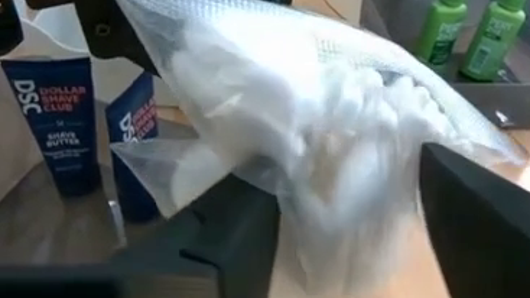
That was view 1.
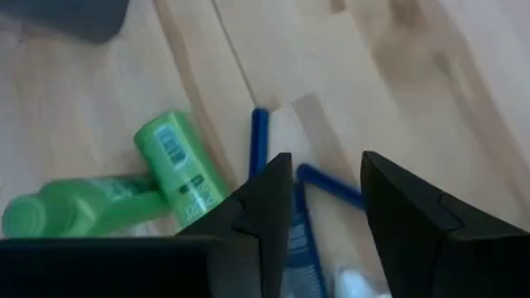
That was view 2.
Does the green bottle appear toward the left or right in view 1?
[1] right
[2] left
1
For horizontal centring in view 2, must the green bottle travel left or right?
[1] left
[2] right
2
